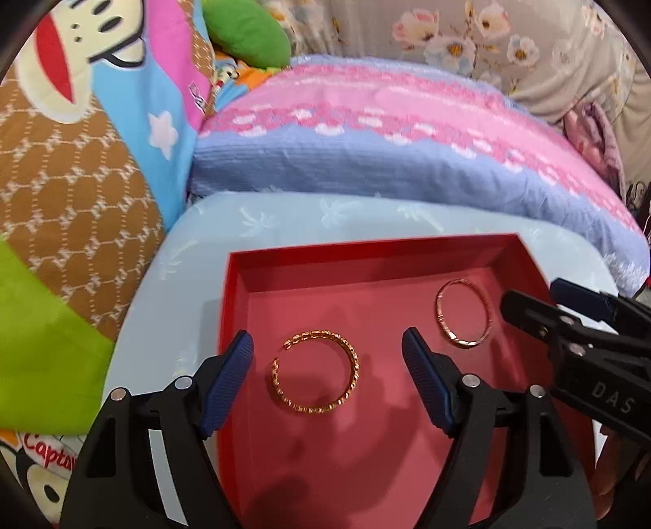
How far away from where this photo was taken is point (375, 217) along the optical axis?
0.252 metres

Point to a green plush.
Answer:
[248, 32]

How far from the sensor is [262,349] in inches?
6.51

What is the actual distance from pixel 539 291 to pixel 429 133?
0.280 metres

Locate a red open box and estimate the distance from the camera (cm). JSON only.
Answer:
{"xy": [368, 252], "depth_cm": 17.2}

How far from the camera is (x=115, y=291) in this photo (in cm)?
16.6

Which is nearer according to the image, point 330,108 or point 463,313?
point 463,313

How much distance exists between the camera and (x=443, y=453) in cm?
11.9

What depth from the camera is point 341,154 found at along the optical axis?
0.931ft

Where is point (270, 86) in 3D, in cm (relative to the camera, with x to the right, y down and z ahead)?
(-12.5, -40.5, 45.7)

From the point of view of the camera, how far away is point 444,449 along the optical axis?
12.0 centimetres

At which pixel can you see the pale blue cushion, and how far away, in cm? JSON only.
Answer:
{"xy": [195, 260], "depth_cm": 21.5}

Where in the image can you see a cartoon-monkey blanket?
(81, 121)

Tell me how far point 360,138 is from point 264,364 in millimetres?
275

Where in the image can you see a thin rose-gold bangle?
(448, 330)

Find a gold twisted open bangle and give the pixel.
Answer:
(352, 358)

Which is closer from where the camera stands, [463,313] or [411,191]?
[463,313]

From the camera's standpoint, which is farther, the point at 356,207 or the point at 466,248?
the point at 356,207

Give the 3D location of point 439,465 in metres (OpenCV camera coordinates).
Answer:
(0.076, 0.134, 0.114)

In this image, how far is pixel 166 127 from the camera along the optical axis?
0.215 meters

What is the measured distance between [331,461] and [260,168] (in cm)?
31.6

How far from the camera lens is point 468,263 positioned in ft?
0.657

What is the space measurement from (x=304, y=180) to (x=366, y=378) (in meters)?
0.245
